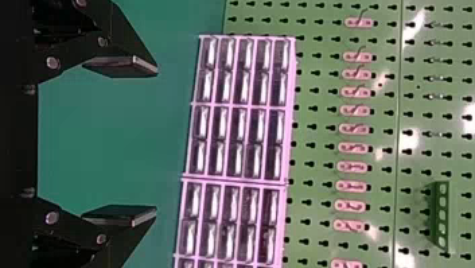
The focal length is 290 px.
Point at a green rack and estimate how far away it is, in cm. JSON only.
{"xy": [439, 214], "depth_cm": 68.8}
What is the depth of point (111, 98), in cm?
39.4
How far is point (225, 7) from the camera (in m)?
0.833
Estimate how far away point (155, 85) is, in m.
0.501
